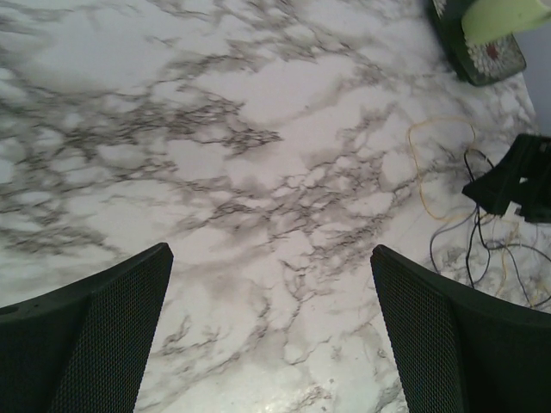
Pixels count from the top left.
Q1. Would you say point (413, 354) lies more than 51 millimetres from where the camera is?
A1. Yes.

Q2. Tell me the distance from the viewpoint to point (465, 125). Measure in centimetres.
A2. 52.5 centimetres from the camera.

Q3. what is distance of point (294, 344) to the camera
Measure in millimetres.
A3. 331 millimetres from the camera.

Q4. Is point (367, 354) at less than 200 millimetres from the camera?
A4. No.

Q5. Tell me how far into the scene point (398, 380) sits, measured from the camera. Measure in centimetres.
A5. Depth: 37.6 centimetres.

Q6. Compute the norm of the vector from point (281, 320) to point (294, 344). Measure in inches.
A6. Around 1.1 inches, point to point.

